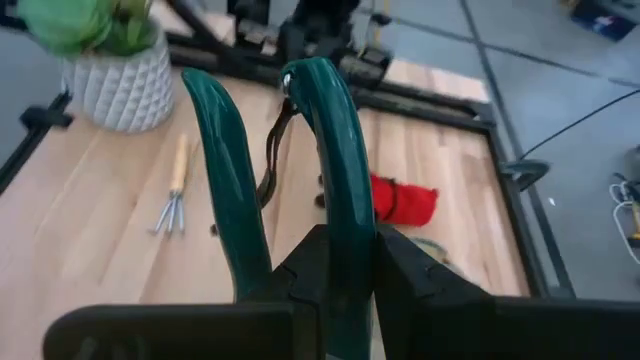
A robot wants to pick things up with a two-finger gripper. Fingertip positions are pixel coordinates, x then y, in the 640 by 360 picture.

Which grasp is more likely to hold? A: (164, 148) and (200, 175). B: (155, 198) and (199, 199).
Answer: A

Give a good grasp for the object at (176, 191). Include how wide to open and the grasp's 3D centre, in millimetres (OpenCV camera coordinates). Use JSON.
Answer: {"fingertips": [[167, 168], [194, 169]], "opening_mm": 36, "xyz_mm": [-193, -18, 455]}

